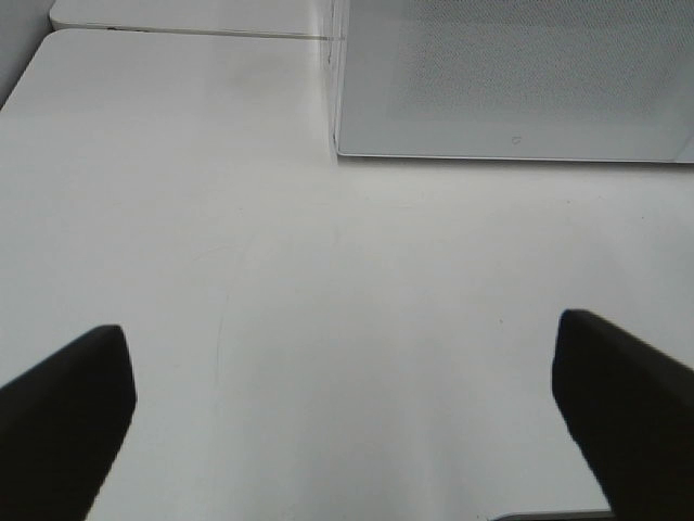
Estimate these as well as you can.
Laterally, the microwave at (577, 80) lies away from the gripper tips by 8.3 inches to the right.
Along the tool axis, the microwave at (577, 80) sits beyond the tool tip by 15.3 inches.
